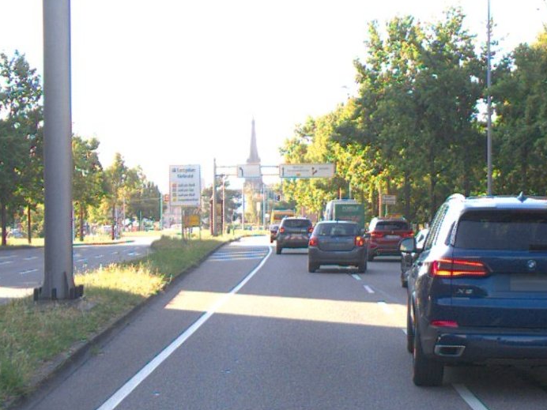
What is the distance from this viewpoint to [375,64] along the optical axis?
2779 inches

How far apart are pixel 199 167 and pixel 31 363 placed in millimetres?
53472

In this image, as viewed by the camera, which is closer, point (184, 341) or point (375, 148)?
point (184, 341)

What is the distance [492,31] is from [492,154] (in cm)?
468

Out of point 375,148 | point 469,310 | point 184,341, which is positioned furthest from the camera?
point 375,148

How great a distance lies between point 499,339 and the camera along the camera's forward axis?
10.6 m

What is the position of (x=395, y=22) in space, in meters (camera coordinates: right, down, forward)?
(6.83, -9.74, 71.23)

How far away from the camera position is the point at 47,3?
60.2 feet

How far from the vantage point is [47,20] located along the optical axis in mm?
18288

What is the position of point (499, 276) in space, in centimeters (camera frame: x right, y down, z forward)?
(187, 57, 1053)

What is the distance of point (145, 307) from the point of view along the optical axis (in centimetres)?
2078

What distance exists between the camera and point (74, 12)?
18.5 m

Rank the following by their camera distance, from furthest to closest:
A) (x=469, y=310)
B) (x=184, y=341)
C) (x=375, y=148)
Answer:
(x=375, y=148) → (x=184, y=341) → (x=469, y=310)

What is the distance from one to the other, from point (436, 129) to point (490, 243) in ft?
137

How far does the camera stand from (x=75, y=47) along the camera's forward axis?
18.4 m

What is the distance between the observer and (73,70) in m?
18.5

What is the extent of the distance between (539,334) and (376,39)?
60.6 m

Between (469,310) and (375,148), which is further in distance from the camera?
(375,148)

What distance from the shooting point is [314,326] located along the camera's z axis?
60.9ft

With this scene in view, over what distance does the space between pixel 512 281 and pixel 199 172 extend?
5434 cm

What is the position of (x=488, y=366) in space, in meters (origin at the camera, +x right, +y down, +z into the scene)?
(1.79, 1.28, 10.54)

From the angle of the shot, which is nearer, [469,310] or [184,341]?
[469,310]

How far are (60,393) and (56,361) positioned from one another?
97cm
